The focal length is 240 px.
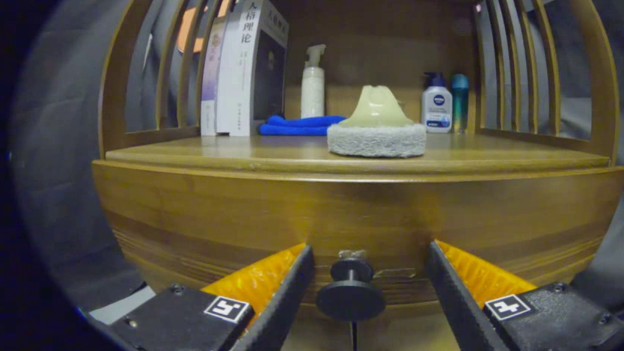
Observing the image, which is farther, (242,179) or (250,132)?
(250,132)

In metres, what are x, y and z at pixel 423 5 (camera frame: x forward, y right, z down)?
(0.369, 0.227, -0.445)

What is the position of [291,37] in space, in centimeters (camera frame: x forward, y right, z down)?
(45.4, -6.6, -34.7)

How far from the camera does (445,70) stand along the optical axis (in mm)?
402

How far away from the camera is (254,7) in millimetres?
306

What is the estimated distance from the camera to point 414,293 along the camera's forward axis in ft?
0.494

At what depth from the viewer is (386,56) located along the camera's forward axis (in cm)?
42.4

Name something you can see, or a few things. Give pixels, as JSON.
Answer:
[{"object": "countertop", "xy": [244, 151]}]

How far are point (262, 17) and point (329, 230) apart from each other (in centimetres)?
40.0

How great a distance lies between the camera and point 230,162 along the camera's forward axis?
0.152 metres

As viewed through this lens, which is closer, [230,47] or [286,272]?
[286,272]

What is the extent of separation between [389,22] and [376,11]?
4.4 cm

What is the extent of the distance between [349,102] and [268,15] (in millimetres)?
262

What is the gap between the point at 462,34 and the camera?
366 mm

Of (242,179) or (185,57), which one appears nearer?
(242,179)

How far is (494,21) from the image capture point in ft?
0.851

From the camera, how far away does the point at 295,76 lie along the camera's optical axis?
47.1 cm

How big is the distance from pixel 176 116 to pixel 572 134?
1.099 metres
